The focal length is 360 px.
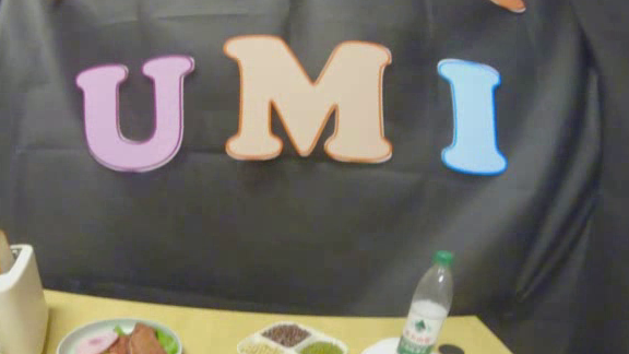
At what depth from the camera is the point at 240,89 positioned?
0.723 metres

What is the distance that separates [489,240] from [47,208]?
41.71 inches

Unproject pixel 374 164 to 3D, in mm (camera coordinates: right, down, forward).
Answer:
(125, -33, 748)

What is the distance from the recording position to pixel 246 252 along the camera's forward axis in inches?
29.34

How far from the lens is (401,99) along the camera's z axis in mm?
745

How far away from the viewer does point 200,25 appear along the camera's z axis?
2.328ft

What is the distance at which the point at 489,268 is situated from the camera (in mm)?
743

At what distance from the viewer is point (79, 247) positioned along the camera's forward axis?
718mm

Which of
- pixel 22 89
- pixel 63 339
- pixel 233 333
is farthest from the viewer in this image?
pixel 22 89

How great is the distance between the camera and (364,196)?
0.752 m

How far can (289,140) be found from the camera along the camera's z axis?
0.736 meters

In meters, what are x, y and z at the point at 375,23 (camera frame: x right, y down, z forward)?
(0.155, -0.399, 0.733)

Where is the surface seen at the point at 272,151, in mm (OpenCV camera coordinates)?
(-84, -61, 736)

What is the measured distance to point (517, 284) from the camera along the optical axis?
74.7cm

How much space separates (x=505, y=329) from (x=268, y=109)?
0.809 meters

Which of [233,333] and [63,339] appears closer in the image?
[63,339]

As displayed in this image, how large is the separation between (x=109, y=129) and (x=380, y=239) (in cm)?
66.0

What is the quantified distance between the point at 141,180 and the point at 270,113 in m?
0.325

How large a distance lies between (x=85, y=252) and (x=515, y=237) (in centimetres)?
103.4

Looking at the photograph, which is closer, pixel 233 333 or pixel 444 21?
pixel 233 333

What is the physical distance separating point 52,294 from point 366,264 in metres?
0.747

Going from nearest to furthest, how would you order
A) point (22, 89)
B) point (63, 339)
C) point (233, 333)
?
point (63, 339) → point (233, 333) → point (22, 89)
